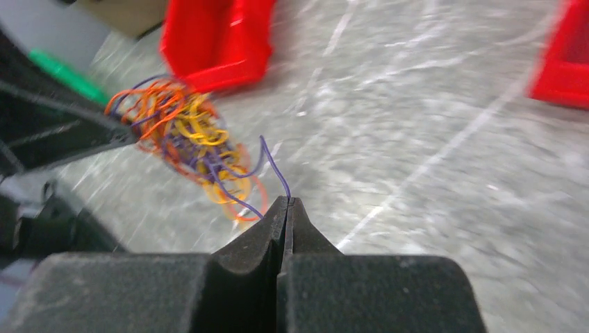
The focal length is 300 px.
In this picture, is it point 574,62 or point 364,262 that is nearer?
point 364,262

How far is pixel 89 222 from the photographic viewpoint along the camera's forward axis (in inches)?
17.58

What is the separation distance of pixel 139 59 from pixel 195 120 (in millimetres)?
400

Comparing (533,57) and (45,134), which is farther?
(533,57)

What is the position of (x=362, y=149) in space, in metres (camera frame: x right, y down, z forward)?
(0.063, -0.016, 0.304)

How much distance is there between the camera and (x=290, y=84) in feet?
1.21

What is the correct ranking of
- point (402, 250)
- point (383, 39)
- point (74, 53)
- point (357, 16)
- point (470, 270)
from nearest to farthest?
point (470, 270)
point (402, 250)
point (383, 39)
point (357, 16)
point (74, 53)

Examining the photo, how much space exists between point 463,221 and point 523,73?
14.2 centimetres

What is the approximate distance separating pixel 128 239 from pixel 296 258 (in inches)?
17.64

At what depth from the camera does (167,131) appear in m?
0.22

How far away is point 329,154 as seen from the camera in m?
0.32

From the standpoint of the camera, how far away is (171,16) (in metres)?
0.38

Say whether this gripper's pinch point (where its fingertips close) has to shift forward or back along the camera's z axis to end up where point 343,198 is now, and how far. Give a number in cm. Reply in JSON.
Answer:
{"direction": "forward", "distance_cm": 14.8}

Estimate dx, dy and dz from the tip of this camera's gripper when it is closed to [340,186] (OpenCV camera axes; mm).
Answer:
(47, 2, 153)

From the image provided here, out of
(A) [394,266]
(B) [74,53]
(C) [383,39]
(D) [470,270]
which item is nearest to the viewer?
(A) [394,266]

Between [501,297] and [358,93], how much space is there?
0.730 ft

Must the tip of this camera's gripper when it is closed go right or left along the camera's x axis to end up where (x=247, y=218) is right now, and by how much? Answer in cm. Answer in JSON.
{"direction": "left", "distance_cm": 5.3}

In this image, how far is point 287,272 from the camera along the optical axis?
3.3cm

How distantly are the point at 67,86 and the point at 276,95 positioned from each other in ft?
0.69

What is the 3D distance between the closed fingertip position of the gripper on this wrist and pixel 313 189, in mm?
166

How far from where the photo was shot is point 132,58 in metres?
0.54

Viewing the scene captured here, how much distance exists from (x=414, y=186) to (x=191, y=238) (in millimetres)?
260

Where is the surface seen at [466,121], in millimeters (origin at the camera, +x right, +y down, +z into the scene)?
(150, -39, 271)

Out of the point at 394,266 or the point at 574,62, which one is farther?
the point at 574,62

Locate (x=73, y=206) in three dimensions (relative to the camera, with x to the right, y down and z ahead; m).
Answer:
(-0.363, 0.066, 0.477)

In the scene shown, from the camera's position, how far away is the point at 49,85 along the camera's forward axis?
208mm

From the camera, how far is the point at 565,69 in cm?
20.9
